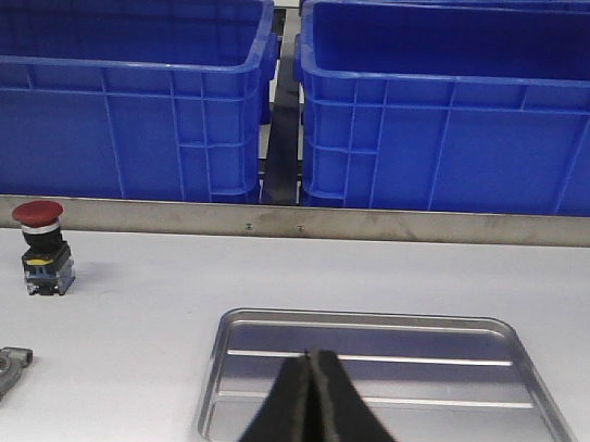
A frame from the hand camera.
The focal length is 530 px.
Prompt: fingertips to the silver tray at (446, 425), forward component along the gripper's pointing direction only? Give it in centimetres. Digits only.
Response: 19.1

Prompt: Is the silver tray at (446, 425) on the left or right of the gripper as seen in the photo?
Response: right

